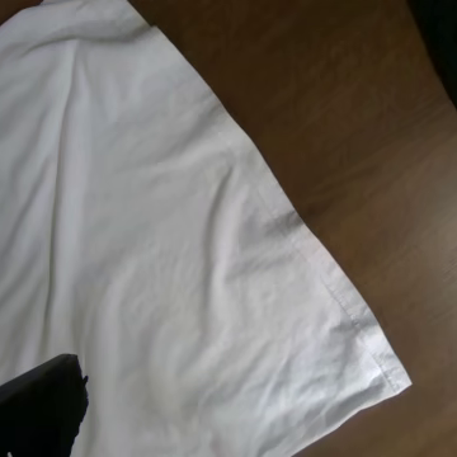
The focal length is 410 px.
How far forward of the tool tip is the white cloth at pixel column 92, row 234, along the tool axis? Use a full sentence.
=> The gripper's remaining advance to be level with the white cloth at pixel column 92, row 234 is 0.250 metres.
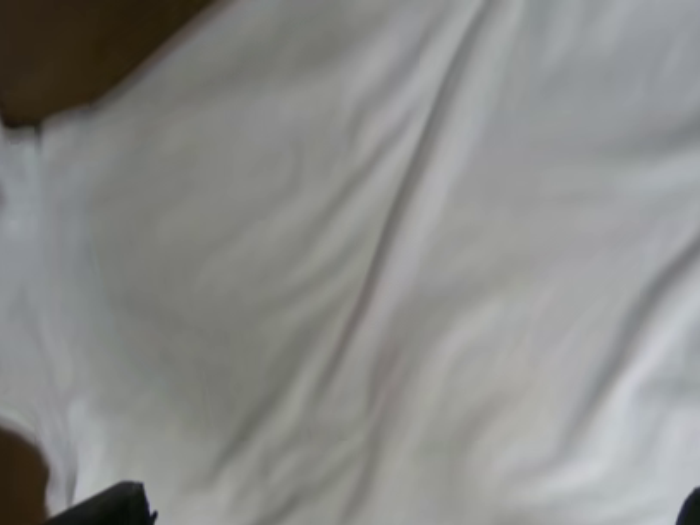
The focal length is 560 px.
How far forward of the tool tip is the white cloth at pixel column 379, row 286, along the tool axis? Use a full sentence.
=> The gripper's remaining advance to be level with the white cloth at pixel column 379, row 286 is 0.226 metres.
